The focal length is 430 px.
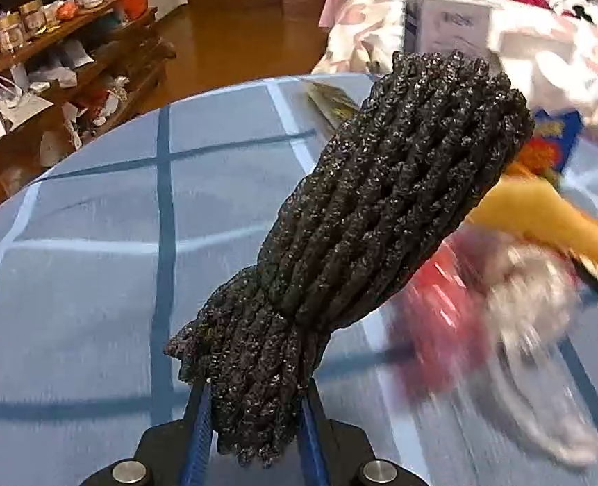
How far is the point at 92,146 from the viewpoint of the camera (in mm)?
338

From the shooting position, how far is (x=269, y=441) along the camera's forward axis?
0.098 m

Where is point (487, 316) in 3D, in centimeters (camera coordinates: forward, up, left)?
(17.9, -3.1, -8.6)

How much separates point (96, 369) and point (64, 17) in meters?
1.520

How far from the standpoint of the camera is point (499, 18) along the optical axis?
718mm

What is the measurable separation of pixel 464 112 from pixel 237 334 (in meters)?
0.077

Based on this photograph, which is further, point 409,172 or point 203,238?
point 203,238

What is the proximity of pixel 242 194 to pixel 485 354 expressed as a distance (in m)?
0.186

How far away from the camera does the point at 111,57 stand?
1.495 meters

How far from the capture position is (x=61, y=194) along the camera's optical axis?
0.281 m

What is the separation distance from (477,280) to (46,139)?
1.272m

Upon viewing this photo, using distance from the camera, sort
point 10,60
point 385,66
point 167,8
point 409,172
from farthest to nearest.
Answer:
point 167,8, point 10,60, point 385,66, point 409,172

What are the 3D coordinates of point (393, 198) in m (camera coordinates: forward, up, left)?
(0.093, 0.010, -0.021)

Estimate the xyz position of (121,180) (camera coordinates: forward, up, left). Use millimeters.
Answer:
(300, 49, 131)

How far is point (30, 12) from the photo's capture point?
1.116 m

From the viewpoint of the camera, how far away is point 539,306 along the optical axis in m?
0.177

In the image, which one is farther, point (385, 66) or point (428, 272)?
point (385, 66)

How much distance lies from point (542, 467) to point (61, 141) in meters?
1.427

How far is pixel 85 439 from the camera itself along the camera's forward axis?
159 millimetres

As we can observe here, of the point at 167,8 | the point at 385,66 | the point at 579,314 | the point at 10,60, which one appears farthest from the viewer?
the point at 167,8

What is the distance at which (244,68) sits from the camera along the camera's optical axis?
2.201 metres

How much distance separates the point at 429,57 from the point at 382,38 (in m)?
0.658
